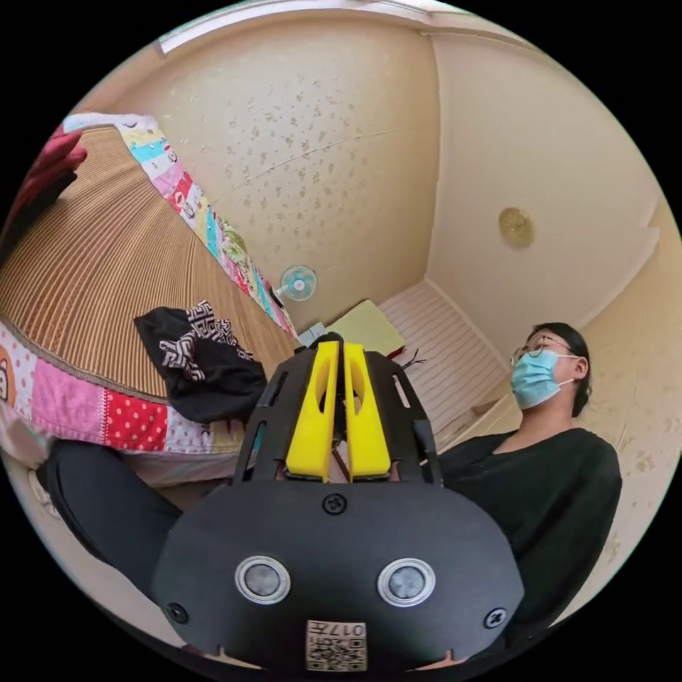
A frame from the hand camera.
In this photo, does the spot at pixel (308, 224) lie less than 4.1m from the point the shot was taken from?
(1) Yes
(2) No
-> (1)
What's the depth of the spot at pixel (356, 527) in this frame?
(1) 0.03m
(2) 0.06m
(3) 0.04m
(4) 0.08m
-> (3)
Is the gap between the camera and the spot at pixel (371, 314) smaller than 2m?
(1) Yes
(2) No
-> (2)
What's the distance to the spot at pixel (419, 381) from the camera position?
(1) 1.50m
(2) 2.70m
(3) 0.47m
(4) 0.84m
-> (2)
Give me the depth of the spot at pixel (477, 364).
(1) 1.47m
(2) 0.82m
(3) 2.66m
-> (3)
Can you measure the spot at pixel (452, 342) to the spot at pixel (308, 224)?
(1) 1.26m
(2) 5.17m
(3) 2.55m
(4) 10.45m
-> (3)
